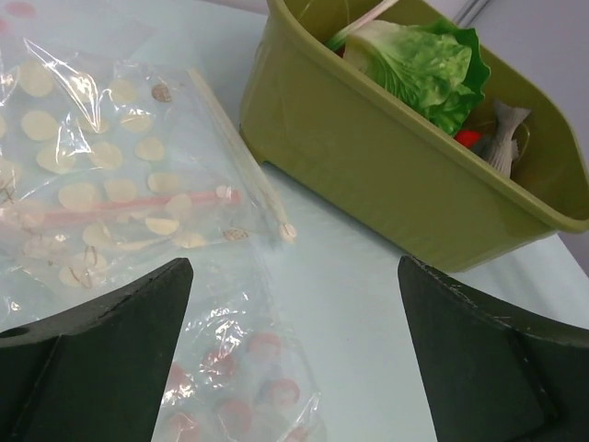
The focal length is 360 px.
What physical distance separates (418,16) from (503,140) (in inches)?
7.98

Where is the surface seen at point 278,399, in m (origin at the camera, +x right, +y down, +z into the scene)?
(-0.012, 0.143, 0.282)

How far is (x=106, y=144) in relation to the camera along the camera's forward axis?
0.334 meters

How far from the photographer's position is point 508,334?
74 mm

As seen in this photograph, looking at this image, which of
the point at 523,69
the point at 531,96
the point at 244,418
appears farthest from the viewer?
the point at 523,69

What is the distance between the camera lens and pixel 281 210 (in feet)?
1.257

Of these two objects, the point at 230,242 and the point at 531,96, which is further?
the point at 531,96

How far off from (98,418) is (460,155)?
299 mm

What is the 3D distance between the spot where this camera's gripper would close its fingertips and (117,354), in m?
0.075

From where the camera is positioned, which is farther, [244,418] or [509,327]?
[244,418]

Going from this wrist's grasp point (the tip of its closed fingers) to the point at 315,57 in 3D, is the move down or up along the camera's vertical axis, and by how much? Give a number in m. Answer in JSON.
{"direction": "up", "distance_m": 0.149}

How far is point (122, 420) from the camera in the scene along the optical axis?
9.4 cm

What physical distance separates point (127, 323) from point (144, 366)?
19mm

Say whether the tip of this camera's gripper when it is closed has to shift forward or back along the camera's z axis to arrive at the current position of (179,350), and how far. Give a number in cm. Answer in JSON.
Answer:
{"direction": "forward", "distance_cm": 12.0}

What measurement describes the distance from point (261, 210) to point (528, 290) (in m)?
0.419

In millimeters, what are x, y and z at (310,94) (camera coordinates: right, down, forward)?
(15, -111, 326)

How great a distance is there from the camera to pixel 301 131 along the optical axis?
14.10 inches

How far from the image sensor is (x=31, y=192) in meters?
0.279

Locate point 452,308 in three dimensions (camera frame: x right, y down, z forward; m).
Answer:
(0.044, 0.025, 0.100)

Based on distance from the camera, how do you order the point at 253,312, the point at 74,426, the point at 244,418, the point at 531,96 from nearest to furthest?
the point at 74,426, the point at 244,418, the point at 253,312, the point at 531,96

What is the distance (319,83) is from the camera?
31.3cm

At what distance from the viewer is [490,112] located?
51.4cm

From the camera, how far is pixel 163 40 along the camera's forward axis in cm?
45.4

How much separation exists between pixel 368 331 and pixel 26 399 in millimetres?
329

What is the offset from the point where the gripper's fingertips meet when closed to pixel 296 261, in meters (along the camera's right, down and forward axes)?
(0.005, 0.025, 0.213)

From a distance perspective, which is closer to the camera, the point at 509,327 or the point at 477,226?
the point at 509,327

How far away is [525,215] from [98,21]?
19.78 inches
